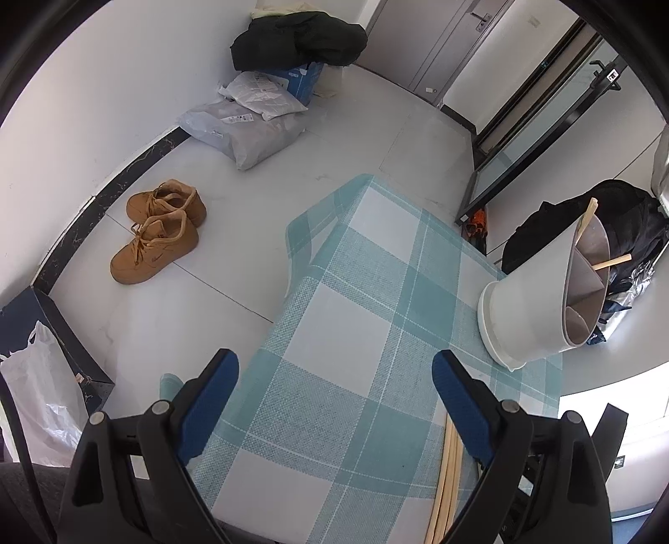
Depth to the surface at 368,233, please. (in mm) 258mm
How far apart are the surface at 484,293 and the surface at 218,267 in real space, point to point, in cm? 59.4cm
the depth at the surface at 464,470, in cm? 18.5cm
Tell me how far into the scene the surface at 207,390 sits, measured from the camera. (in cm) 7.8cm
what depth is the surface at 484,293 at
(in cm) 26.6cm
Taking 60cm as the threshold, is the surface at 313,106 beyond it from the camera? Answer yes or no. yes
